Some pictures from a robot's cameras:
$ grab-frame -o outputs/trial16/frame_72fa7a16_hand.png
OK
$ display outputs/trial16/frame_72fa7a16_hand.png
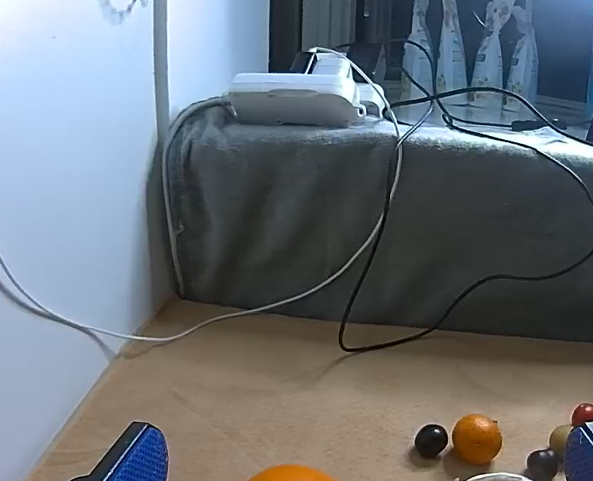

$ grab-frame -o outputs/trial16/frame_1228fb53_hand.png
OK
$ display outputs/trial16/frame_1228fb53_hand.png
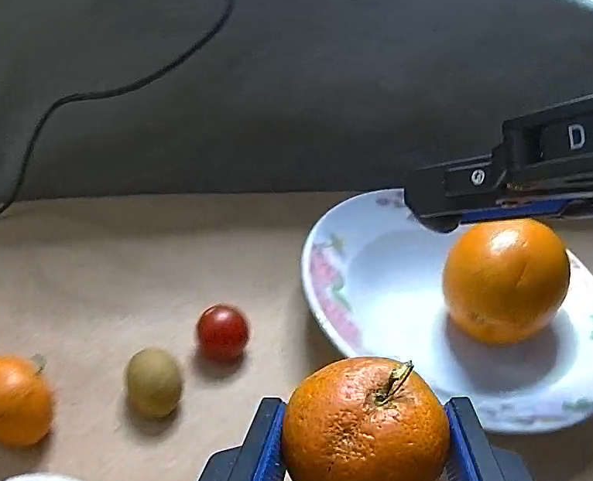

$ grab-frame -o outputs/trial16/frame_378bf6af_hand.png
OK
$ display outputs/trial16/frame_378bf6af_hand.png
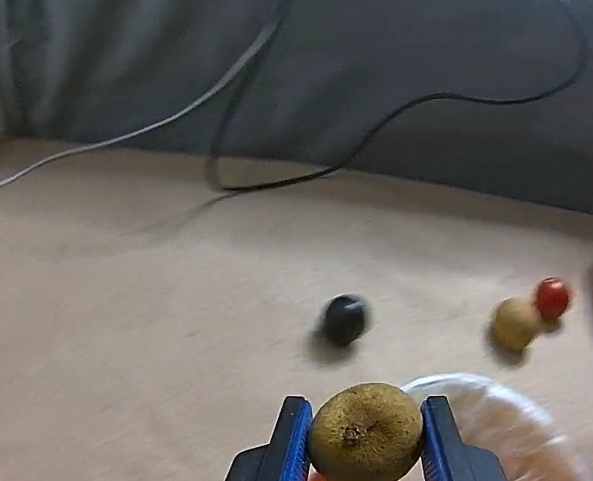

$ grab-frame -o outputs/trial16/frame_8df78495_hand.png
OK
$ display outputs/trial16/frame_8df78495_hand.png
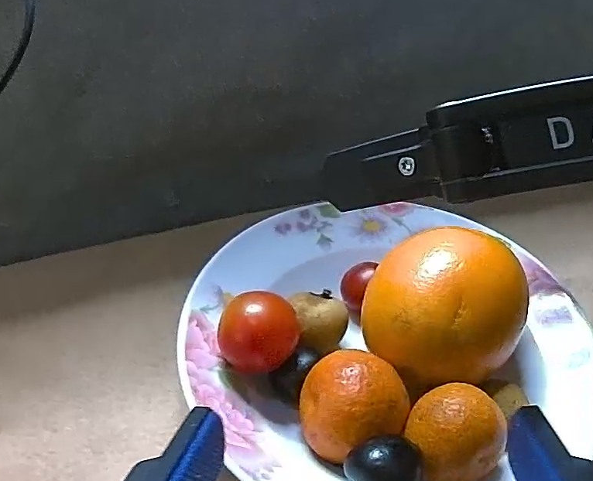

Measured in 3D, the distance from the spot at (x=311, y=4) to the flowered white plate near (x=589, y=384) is 21.9 centimeters.
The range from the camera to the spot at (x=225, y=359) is 16.9 centimeters.
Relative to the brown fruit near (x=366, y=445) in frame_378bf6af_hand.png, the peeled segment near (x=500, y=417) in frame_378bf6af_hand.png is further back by 7.4 centimeters.
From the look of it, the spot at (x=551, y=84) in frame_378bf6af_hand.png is 29.8 centimeters from the camera.
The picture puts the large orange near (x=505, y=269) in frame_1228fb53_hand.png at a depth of 19.8 centimeters.
